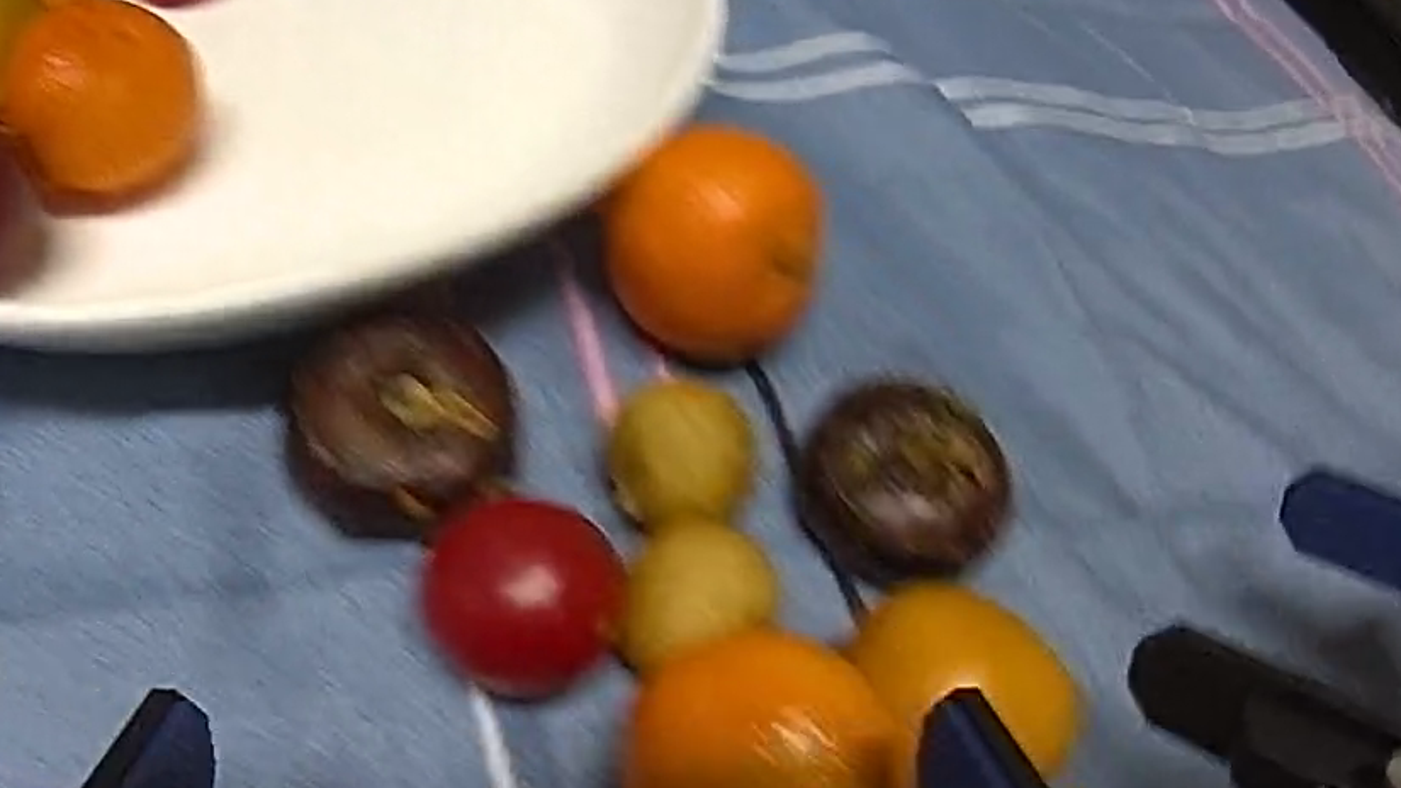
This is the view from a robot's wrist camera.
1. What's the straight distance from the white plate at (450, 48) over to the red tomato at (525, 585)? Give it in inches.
About 6.3in.
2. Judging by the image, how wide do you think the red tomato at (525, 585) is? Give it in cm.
About 3.0cm.
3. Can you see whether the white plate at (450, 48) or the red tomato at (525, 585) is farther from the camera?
The white plate.
